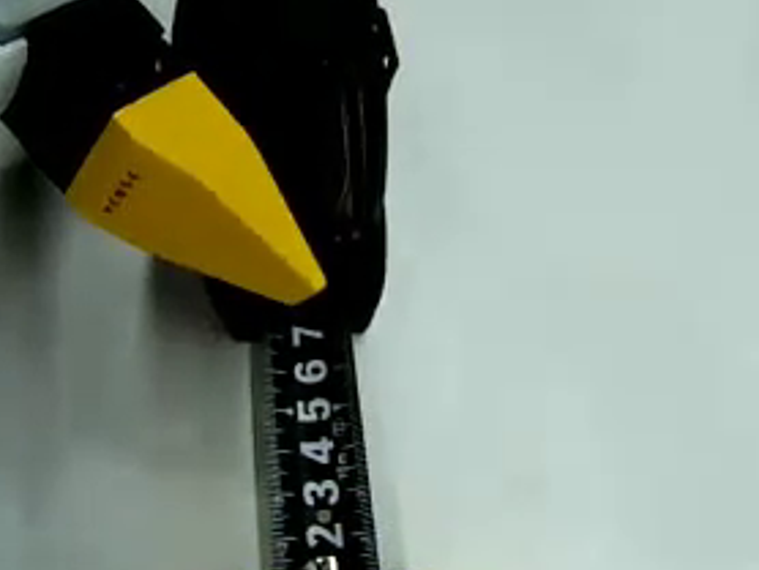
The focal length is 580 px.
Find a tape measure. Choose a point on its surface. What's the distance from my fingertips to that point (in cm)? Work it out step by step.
Where the fingertips would meet: pixel (352, 558), depth ≈ 12.5 cm
Tape measure: pixel (323, 568), depth ≈ 10.7 cm
Ahead = object depth - fingertip depth = 10.7 - 12.5 = -1.8 cm
Right of the fingertips ≈ -0.6 cm
Down from the fingertips ≈ -0.7 cm
Straight-line distance = √(ahead² + right² + down²) = √((-1.8)² + (-0.6)² + (-0.7)²) = 2.0 cm
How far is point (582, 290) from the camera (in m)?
0.164
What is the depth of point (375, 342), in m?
0.160
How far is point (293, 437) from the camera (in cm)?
12.2
